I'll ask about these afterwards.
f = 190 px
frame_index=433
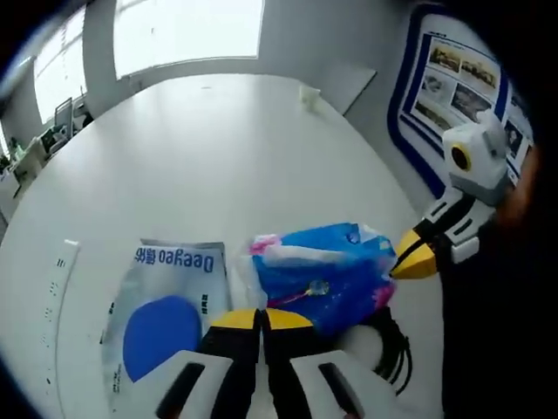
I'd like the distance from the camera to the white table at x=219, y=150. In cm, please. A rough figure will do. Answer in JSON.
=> {"result_cm": 31}
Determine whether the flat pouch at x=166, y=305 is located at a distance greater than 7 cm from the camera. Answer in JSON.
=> {"result": true}
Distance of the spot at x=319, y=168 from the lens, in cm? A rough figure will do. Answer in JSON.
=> {"result_cm": 29}
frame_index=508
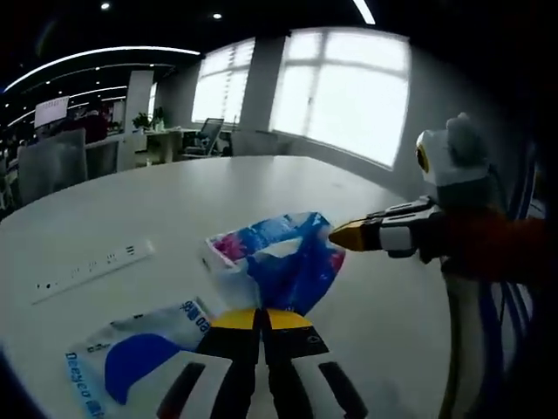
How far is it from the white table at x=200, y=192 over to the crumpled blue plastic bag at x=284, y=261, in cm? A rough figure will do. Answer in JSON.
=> {"result_cm": 44}
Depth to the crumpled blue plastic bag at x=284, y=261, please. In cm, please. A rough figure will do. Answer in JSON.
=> {"result_cm": 13}
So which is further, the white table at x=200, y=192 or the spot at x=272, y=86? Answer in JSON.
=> {"result": "spot at x=272, y=86"}
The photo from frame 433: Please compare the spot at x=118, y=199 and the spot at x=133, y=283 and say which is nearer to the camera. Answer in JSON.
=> {"result": "spot at x=133, y=283"}
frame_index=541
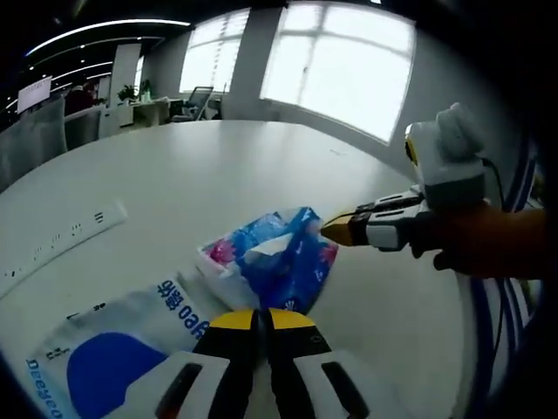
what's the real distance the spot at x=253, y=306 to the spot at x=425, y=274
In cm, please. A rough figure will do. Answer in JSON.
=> {"result_cm": 29}
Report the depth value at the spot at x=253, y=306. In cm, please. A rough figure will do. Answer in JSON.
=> {"result_cm": 12}
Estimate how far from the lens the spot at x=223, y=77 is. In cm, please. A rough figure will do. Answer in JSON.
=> {"result_cm": 228}
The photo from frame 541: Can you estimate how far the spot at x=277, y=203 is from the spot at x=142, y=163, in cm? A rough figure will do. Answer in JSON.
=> {"result_cm": 31}
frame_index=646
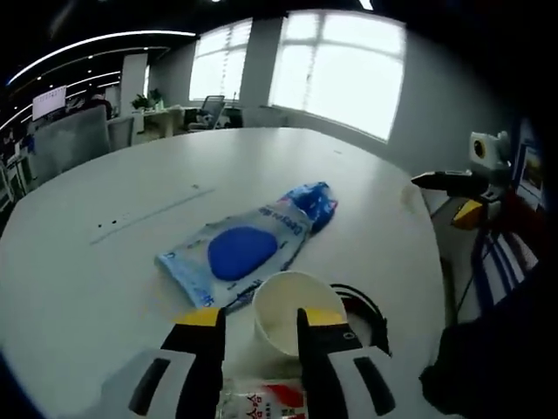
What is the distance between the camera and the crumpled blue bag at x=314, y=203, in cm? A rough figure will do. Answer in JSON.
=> {"result_cm": 35}
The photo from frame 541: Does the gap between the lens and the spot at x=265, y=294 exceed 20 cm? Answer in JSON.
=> {"result": false}
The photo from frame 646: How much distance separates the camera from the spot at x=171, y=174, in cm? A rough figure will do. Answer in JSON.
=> {"result_cm": 42}
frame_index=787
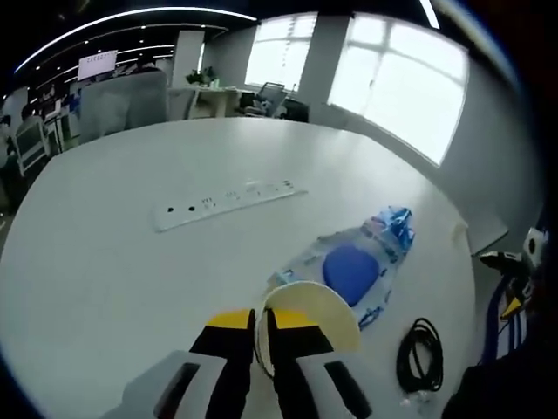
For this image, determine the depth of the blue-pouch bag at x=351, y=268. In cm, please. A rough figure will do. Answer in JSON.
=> {"result_cm": 22}
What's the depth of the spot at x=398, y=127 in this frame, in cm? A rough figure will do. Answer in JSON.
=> {"result_cm": 152}
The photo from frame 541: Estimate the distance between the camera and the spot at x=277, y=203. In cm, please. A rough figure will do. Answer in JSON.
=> {"result_cm": 29}
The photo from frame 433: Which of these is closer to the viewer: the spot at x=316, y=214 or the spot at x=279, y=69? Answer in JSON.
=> {"result": "spot at x=316, y=214"}
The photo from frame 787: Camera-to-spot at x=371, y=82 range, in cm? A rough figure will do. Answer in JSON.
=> {"result_cm": 151}
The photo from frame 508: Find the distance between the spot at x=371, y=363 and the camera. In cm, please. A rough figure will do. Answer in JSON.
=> {"result_cm": 16}
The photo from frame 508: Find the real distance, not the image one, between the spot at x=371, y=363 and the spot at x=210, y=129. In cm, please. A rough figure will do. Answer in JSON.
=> {"result_cm": 286}
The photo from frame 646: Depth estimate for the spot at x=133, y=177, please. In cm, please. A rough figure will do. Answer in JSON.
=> {"result_cm": 40}
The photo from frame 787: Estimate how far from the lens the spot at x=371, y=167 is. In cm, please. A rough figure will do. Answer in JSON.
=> {"result_cm": 55}
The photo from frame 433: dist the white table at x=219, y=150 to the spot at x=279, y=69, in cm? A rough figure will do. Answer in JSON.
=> {"result_cm": 169}
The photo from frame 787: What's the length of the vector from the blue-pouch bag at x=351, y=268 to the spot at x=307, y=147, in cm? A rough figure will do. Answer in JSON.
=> {"result_cm": 43}
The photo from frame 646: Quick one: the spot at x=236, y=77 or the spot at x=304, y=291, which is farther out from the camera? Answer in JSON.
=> {"result": "spot at x=236, y=77"}
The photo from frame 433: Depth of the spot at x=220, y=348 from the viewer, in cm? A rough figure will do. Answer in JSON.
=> {"result_cm": 6}
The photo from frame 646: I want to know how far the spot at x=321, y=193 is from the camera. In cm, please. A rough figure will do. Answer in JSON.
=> {"result_cm": 37}
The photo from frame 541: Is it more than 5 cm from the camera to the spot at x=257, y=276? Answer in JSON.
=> {"result": true}
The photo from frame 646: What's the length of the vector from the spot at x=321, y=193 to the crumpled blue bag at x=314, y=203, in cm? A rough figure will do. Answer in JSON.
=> {"result_cm": 4}
